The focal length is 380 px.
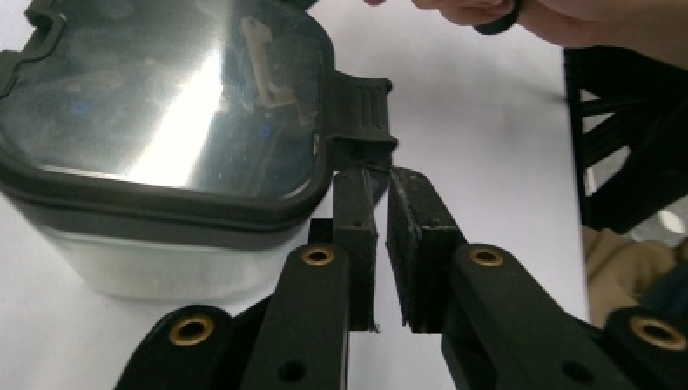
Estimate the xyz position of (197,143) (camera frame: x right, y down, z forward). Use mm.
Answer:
(-36, -12, 91)

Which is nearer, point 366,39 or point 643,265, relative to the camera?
point 366,39

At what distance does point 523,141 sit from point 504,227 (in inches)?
2.91

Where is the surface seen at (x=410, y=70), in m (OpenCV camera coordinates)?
(0.044, -0.083, 0.253)

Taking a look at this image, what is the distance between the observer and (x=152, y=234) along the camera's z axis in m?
0.090

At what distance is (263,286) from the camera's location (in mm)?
159

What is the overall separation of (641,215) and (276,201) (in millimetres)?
493

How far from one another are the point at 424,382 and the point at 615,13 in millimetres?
184

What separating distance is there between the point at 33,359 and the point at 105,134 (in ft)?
0.308

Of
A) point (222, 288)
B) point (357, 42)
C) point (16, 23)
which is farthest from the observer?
point (357, 42)

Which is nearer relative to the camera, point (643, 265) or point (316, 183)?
point (316, 183)

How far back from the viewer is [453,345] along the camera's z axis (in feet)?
0.242

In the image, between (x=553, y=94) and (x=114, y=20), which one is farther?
(x=553, y=94)

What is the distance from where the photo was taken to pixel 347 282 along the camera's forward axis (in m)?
0.066

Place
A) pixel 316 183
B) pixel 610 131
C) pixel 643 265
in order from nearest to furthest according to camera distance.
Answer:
pixel 316 183
pixel 643 265
pixel 610 131

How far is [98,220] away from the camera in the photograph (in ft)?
0.275

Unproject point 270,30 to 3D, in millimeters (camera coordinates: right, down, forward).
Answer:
(-23, -51, 117)

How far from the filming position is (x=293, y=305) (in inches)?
2.38

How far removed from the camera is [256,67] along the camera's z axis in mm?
108

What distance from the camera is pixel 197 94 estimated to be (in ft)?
0.319

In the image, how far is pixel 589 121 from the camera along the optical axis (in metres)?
1.336

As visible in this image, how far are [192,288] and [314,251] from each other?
3.47 inches
